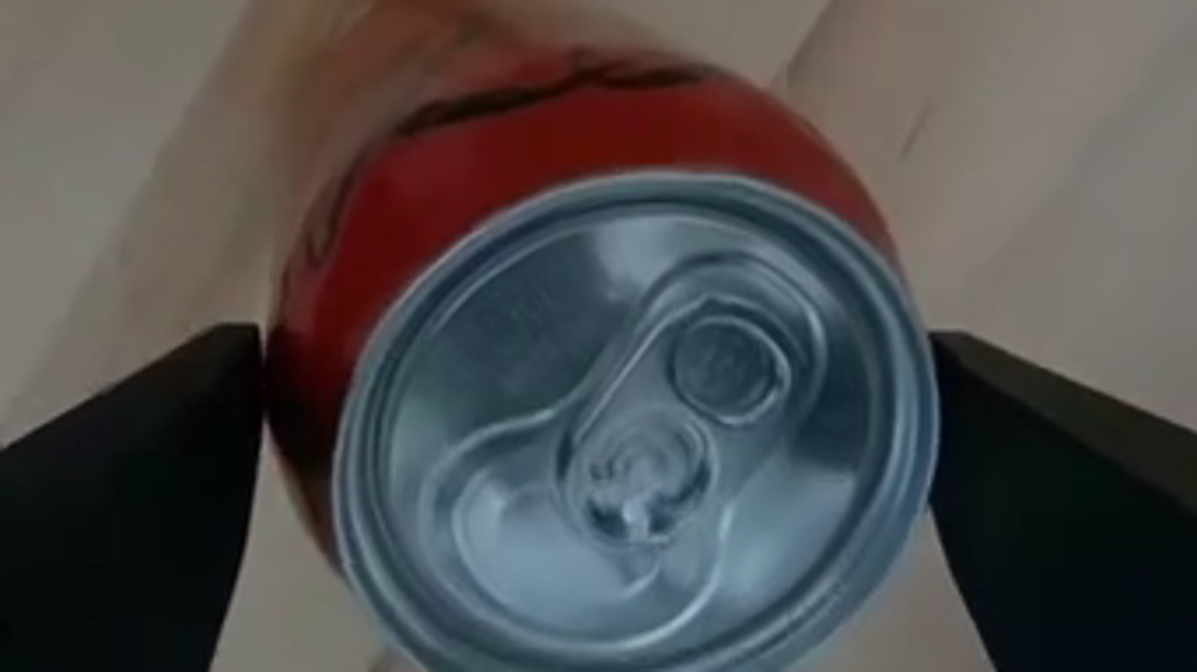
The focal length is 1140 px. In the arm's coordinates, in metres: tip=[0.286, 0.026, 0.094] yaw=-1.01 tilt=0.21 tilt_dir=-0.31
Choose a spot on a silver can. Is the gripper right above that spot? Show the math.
Silver can: at (628, 495)
Where the gripper would land: (619, 393)
Gap right in the image ≈ -0.003 m
Gap up in the image ≈ -0.004 m
Image right, in the arm's axes = (cos(yaw), sin(yaw)) = (cos(-1.01), sin(-1.01)) = (0.532, -0.847)
Image up, in the arm's axes = (-sin(yaw), cos(yaw)) = (0.847, 0.532)
Move = gap right × image right + gap up × image up = -0.003 × (0.532, -0.847) + (-0.004) × (0.847, 0.532) = (-0.005, 0.000) m
Target = tip + move = (0.286, 0.026) + (-0.005, 0.000) = (0.281, 0.026) m
Length of the move = √((-0.005)² + 0.000²) = 0.005 m
Lined up (within 0.02 m)? 0.005 < 0.02, so yes
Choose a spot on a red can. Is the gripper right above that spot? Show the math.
Red can: at (603, 379)
Where the gripper would land: (619, 393)
Gap right in the image ≈ -0.005 m
Gap up in the image ≈ 0.007 m
Image right, in the arm's axes = (cos(yaw), sin(yaw)) = (cos(-1.01), sin(-1.01)) = (0.532, -0.847)
Image up, in the arm's axes = (-sin(yaw), cos(yaw)) = (0.847, 0.532)
Move = gap right × image right + gap up × image up = -0.005 × (0.532, -0.847) + 0.007 × (0.847, 0.532) = (0.003, 0.008) m
Target = tip + move = (0.286, 0.026) + (0.003, 0.008) = (0.289, 0.034) m
Length of the move = √(0.003² + 0.008²) = 0.009 m
Lined up (within 0.02 m)? 0.009 < 0.02, so yes
